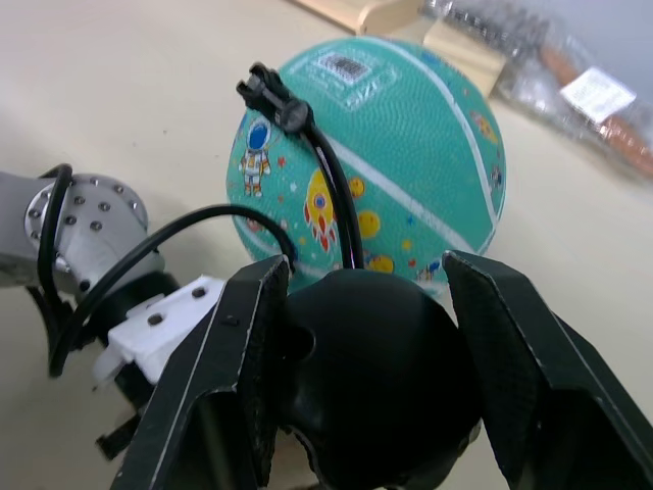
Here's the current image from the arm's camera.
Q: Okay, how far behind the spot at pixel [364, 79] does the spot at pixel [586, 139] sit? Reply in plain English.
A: 277 mm.
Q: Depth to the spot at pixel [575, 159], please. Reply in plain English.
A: Around 457 mm.
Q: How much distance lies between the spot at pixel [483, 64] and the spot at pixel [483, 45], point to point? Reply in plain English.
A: I get 34 mm.
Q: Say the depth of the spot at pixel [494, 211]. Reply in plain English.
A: Approximately 217 mm.
